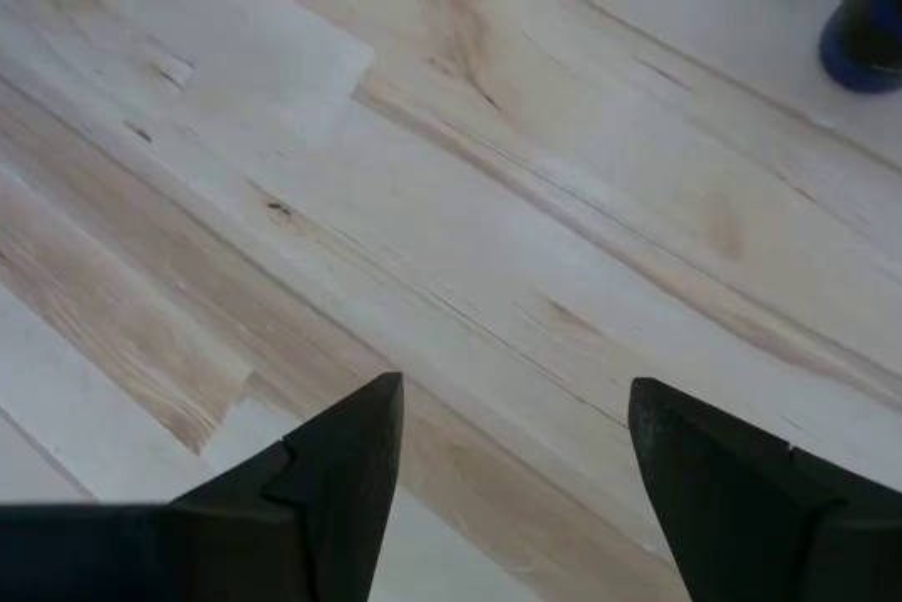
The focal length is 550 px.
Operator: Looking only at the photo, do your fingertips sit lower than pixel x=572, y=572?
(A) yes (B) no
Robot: B
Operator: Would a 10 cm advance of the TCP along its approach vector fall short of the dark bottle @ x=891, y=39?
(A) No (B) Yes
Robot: A
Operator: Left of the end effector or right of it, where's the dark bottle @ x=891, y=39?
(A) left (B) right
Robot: B
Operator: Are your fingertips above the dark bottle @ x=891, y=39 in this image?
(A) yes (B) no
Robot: B
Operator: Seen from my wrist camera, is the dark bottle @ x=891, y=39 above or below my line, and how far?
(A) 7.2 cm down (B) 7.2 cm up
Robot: B
